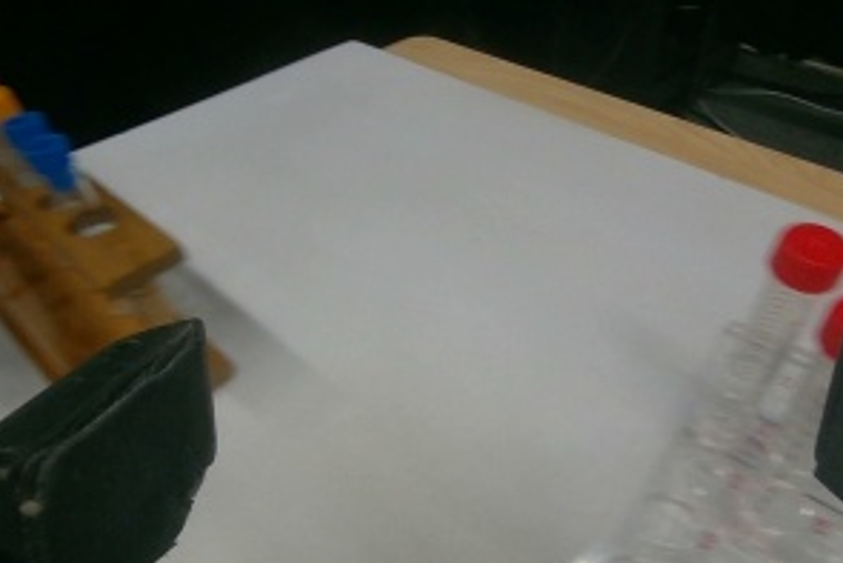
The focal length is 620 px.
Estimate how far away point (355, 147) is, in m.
0.480
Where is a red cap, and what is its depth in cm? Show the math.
Pixel: (810, 258)
Endpoints: (795, 289), (827, 225)
Apparent span = sqrt((827 - 795)^2 + (289 - 225)^2) = 72 px
True span ≈ 2.2 cm
Depth = focal length * true span / apparent span = 620 * 2.2 / 72 = 18.9 cm
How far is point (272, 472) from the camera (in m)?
0.276
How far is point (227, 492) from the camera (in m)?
0.270
